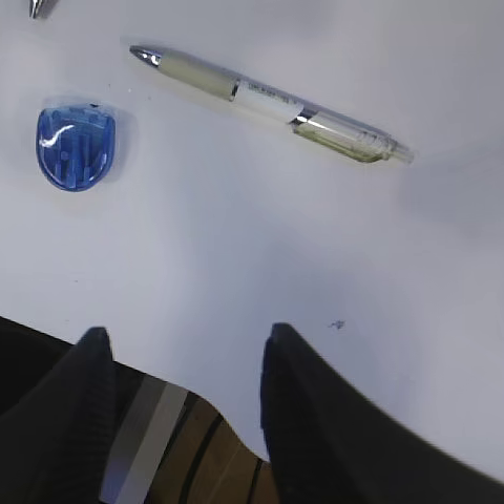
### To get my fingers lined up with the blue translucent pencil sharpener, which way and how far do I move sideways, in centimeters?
left: 5.0

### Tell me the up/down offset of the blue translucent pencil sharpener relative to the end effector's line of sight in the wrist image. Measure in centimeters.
up: 1.1

